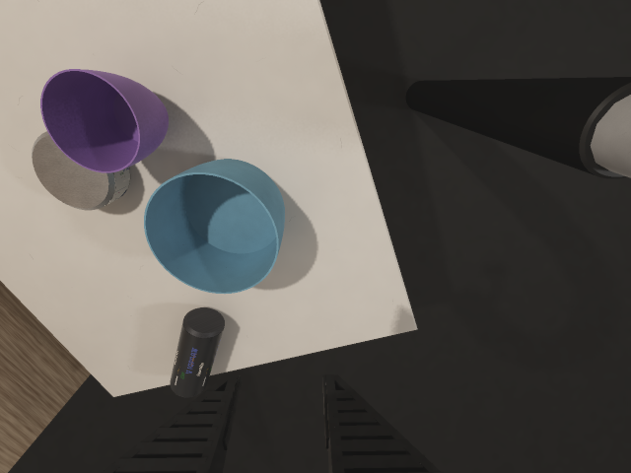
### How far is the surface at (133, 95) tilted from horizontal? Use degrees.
88°

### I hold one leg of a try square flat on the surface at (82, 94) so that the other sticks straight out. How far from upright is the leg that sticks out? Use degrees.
81°

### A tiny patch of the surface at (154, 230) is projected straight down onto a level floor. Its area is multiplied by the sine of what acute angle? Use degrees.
1°

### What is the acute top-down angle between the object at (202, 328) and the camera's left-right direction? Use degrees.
70°

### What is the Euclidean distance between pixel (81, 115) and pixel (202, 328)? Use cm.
26.4 cm

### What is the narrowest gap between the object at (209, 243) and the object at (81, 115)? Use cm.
2.8 cm

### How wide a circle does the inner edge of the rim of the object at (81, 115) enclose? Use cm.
7.7 cm

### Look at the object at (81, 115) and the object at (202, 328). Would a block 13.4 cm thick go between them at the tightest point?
yes

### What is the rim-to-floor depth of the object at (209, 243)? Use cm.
7.3 cm

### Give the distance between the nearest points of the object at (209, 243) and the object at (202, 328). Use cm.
9.1 cm

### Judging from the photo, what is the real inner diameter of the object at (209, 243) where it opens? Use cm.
12.6 cm

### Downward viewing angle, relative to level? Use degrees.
63°

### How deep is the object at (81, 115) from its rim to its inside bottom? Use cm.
7.0 cm

